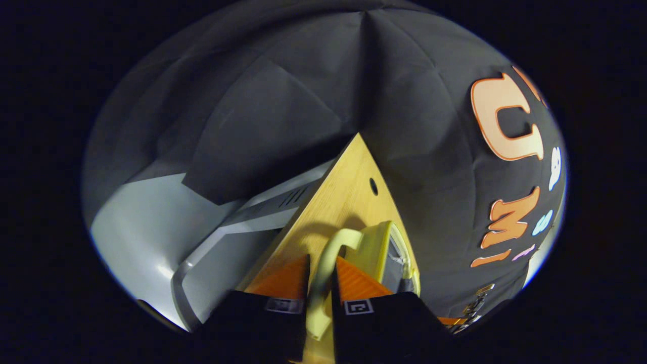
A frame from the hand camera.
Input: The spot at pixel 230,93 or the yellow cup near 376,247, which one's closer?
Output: The closer one is the yellow cup near 376,247.
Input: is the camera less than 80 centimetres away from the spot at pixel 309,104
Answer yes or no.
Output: Yes.
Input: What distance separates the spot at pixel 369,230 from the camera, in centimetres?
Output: Maybe 18.9 centimetres.
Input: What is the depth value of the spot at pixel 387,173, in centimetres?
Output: Approximately 53.1 centimetres.
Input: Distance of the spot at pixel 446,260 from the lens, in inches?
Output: Around 26.3 inches.
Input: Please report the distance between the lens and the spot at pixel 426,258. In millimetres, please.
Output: Close to 733 millimetres.
